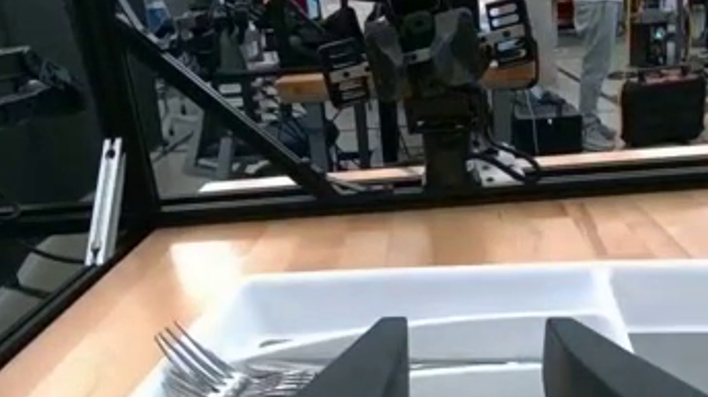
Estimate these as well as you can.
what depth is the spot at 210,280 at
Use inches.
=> ~26.6 in.
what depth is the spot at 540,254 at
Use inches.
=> ~24.6 in.
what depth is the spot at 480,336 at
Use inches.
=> ~16.3 in.
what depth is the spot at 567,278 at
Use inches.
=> ~17.8 in.
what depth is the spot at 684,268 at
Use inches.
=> ~17.9 in.
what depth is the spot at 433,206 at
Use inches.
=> ~32.0 in.
